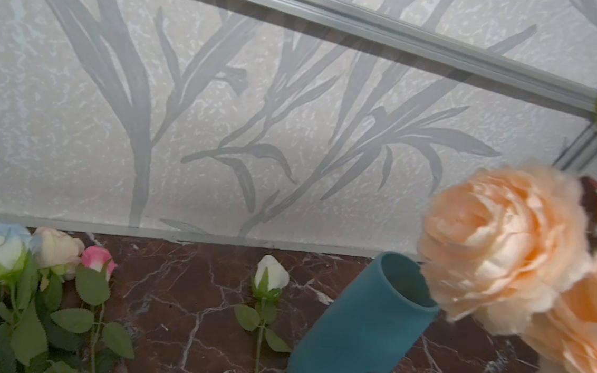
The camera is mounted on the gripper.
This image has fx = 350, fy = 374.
Straight-line distance, the surface at <154, 13> to the teal cylinder vase near <355, 342>: 42.9 cm.
The photo places the teal cylinder vase near <355, 342> at a depth of 39.8 cm.
Measured from the camera, the closer of the surface at <34, 224> and the surface at <394, 273> is the surface at <394, 273>.
The estimated depth of the surface at <362, 93> from the camera is 59.4 cm.
Looking at the surface at <13, 324> and the surface at <529, 333>, the camera sits closer to the surface at <529, 333>.
Measured point to point, the surface at <230, 371> and the surface at <394, 273> are 23.9 cm apart.
Straight-line distance, the surface at <362, 93> to the surface at <34, 224>: 55.5 cm.
